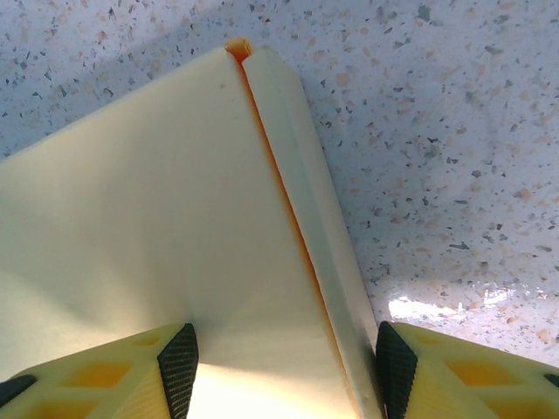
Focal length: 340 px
The surface at (499,90) is at a depth of nine centimetres.
Measured point to point, the surface at (515,187) and the paper box near (132,219) are eleven centimetres apart.
The distance between the lens and the paper box near (132,219) is nine centimetres.
The surface at (259,261) sits eight centimetres from the camera.
The actual distance between the surface at (331,374) and the surface at (259,261) is close to three centimetres.
Measured point to point, the surface at (175,115) and the surface at (64,54) are eight centimetres apart.
The actual distance between the surface at (499,90) and the surface at (360,149) is close to four centimetres.
